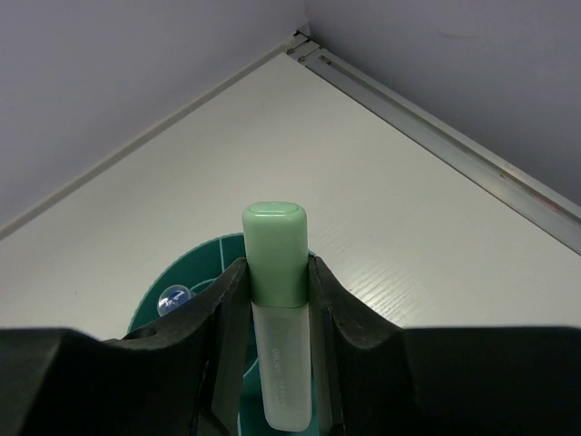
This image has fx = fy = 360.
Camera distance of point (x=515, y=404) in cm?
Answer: about 2.9 cm
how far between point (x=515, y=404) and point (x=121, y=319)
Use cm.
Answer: about 37.6 cm
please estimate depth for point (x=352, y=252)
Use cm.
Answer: about 33.0 cm
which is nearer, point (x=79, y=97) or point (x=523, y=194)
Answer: point (x=523, y=194)
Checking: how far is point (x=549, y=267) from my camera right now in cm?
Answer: about 28.5 cm
